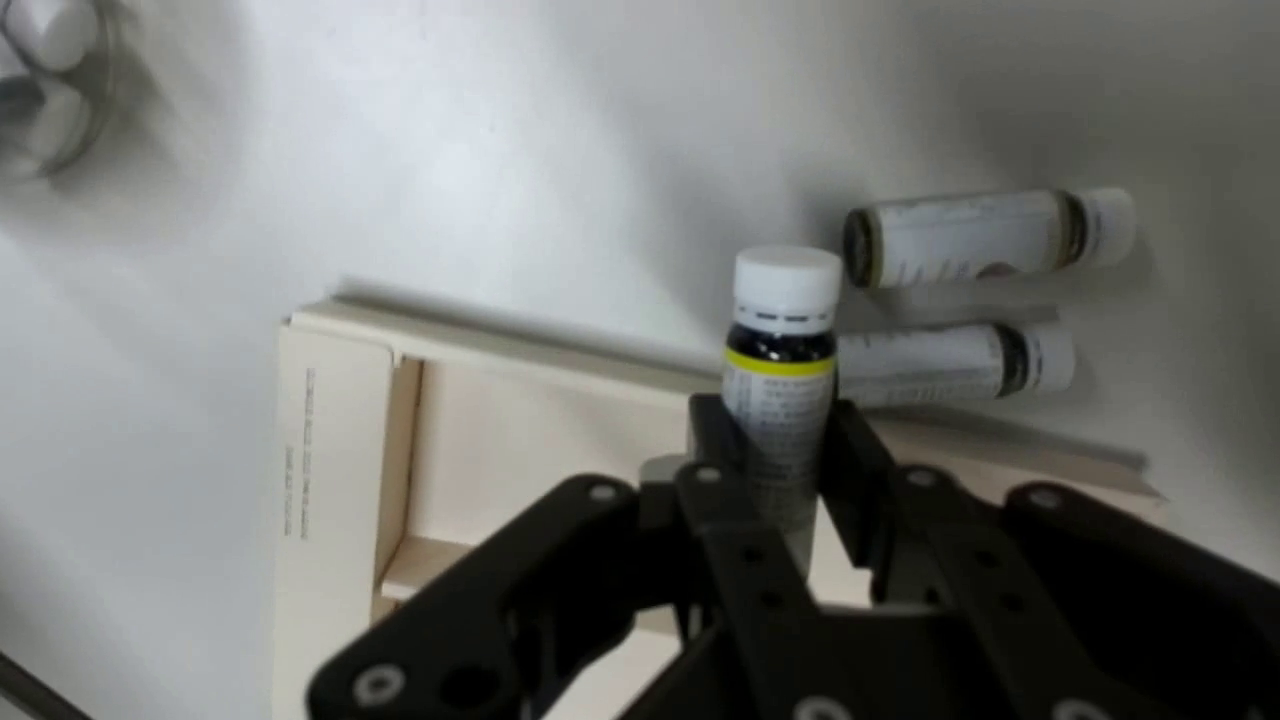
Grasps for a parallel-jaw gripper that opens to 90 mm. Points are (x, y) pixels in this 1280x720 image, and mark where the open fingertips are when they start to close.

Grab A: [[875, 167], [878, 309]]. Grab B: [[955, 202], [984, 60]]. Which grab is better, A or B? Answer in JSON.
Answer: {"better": "A", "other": "finger_hits_object"}

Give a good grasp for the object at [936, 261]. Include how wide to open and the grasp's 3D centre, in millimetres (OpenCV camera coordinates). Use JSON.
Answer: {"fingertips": [[974, 300], [982, 155]], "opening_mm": 45, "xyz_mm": [103, -41, 226]}

